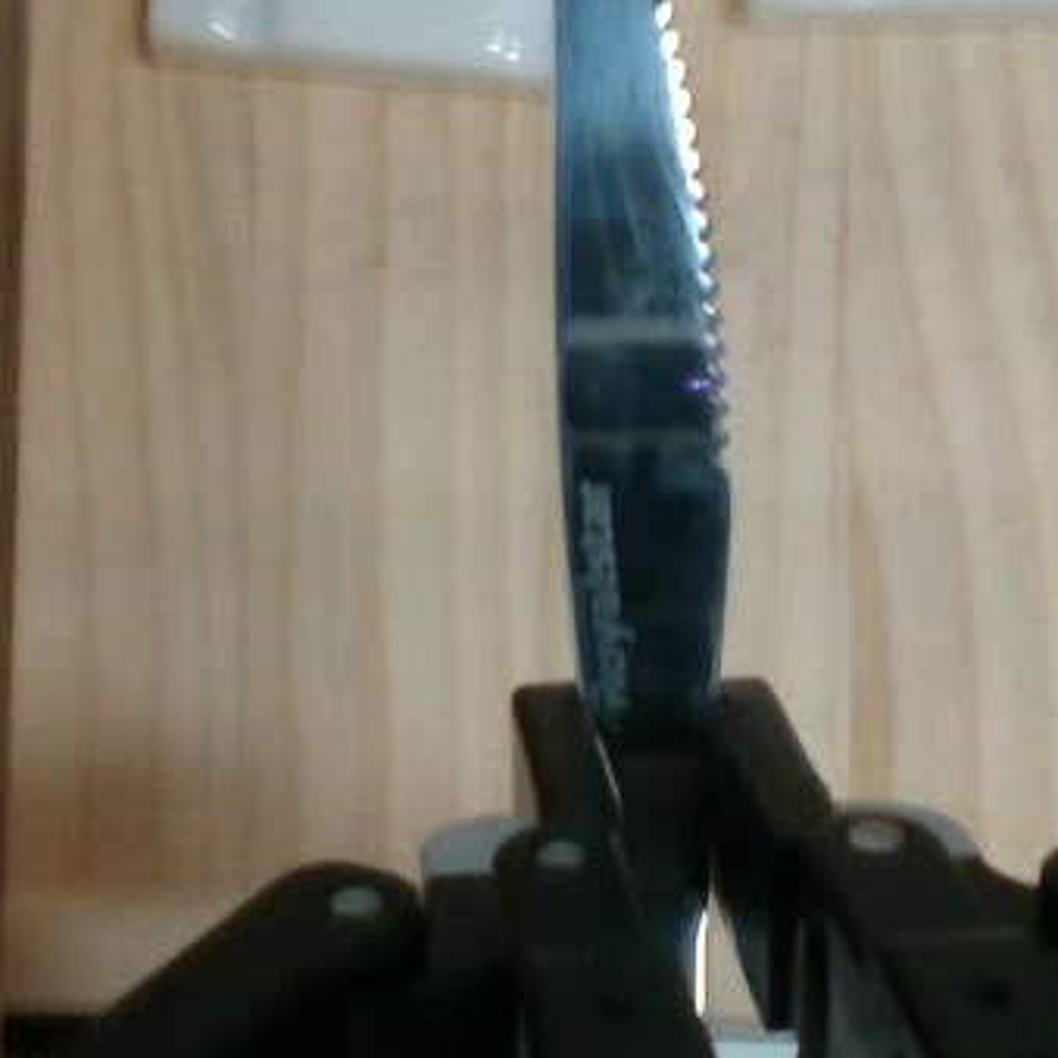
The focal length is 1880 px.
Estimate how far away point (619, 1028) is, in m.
0.116
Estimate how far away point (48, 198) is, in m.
0.411
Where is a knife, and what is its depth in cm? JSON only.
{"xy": [638, 347], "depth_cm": 17.7}
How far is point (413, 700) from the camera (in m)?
0.391
